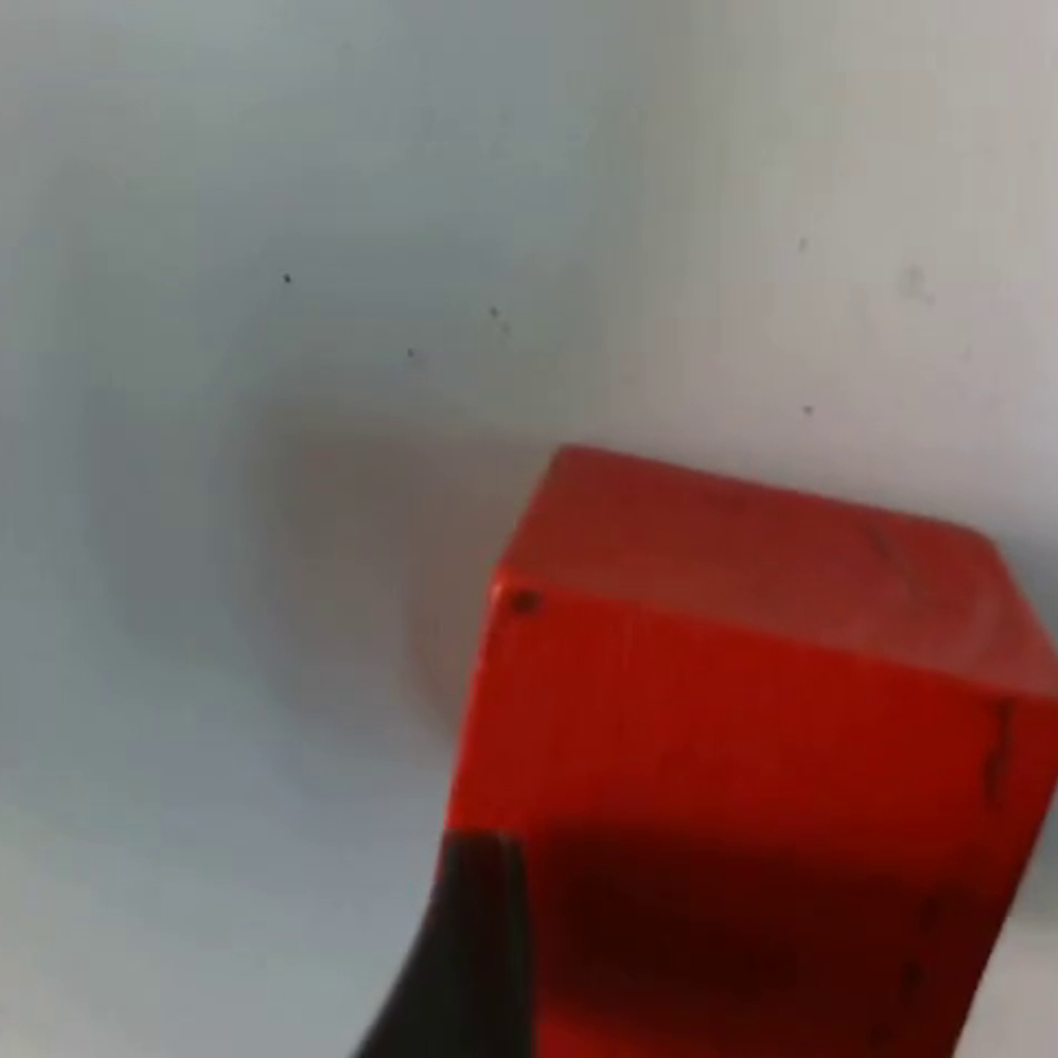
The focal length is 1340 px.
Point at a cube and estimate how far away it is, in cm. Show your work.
Location: (761, 730)
Edges: (462, 736), (1015, 894)
Span in pixels = √((1015 − 462)² + (894 − 736)²) = 575 px
Real span ≈ 4.7 cm
Depth = focal length × real span / span in pixels = 1340 × 4.7 / 575 = 11.0 cm
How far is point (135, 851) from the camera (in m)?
0.188
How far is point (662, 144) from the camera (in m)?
0.144
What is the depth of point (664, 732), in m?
0.115
